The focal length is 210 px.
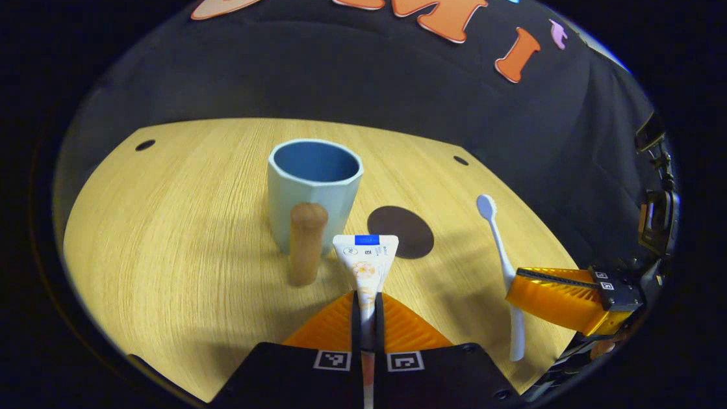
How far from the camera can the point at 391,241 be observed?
0.538 ft

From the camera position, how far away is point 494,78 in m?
0.446

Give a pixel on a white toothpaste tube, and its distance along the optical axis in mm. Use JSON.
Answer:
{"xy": [366, 260], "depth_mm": 148}

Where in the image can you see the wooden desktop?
(162, 231)

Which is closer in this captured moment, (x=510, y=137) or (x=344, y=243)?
(x=344, y=243)

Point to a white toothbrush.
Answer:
(503, 264)

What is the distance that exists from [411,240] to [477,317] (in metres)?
0.145

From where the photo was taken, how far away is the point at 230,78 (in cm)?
36.2

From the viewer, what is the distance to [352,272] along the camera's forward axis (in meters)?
0.140

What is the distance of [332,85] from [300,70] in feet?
0.333

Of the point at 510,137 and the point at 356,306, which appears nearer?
the point at 356,306

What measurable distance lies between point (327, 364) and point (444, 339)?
0.194 feet

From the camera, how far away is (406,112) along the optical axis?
56.9 cm

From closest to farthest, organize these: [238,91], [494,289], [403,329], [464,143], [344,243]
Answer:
[403,329] → [344,243] → [494,289] → [238,91] → [464,143]

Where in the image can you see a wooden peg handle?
(306,244)

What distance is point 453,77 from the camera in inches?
19.59

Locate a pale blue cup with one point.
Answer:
(314,188)

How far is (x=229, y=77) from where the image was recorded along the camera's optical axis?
1.174ft

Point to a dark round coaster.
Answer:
(400,231)

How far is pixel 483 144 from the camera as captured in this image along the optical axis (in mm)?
591

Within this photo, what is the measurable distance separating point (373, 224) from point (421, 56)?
0.545m

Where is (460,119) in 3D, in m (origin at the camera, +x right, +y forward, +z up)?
(0.321, 0.586, 0.321)

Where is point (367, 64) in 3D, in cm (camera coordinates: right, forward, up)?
(1.0, 42.8, 41.8)
